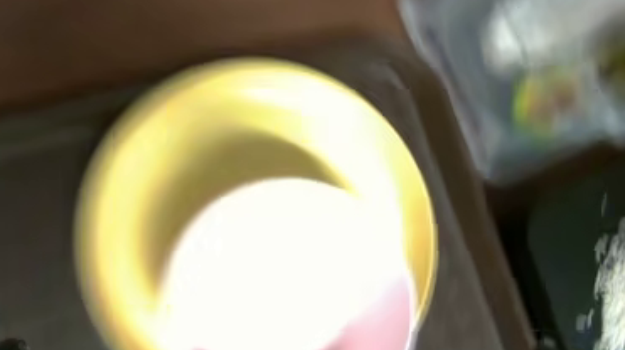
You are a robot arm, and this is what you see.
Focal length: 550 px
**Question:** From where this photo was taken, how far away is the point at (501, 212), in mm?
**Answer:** Along the camera's viewing axis, the point at (501, 212) is 348 millimeters out.

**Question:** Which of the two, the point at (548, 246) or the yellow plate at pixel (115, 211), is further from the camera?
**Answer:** Seen from the camera, of the point at (548, 246) and the yellow plate at pixel (115, 211) the further one is the point at (548, 246).

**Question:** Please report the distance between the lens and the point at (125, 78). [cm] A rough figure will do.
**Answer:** The camera is separated from the point at (125, 78) by 29 centimeters.

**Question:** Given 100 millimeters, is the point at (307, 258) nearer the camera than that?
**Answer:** no

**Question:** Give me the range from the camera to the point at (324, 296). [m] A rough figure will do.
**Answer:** In this image, the depth of the point at (324, 296) is roughly 0.30 meters.

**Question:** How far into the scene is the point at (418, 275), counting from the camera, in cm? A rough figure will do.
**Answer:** The z-distance from the camera to the point at (418, 275) is 31 centimeters.

